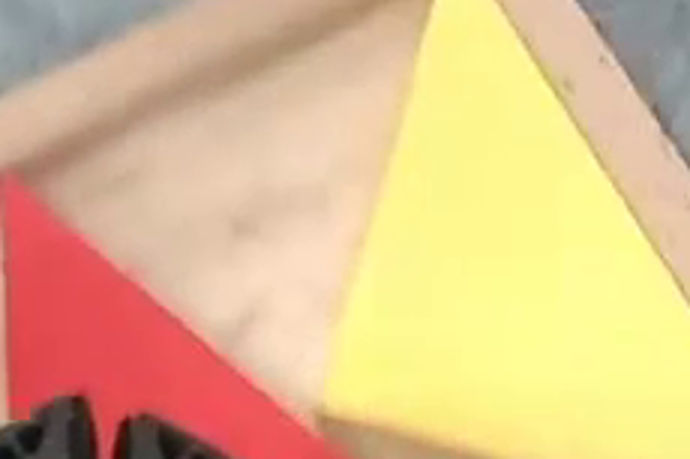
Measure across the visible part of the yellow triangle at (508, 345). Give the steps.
True span ≈ 4.3 cm
Edges: (384, 425), (655, 252)
Span in the image = sqrt((655 - 384)^2 + (425 - 252)^2) = 322 px
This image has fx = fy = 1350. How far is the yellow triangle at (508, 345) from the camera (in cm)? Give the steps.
Depth = focal length * true span / span in the image = 1350 * 4.3 / 322 = 18.0 cm
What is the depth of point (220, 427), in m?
0.178
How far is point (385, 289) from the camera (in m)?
0.181
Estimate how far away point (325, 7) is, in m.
0.196
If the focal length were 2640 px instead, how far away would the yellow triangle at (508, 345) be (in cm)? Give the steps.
Depth = focal length * true span / span in the image = 2640 * 4.3 / 322 = 35.3 cm
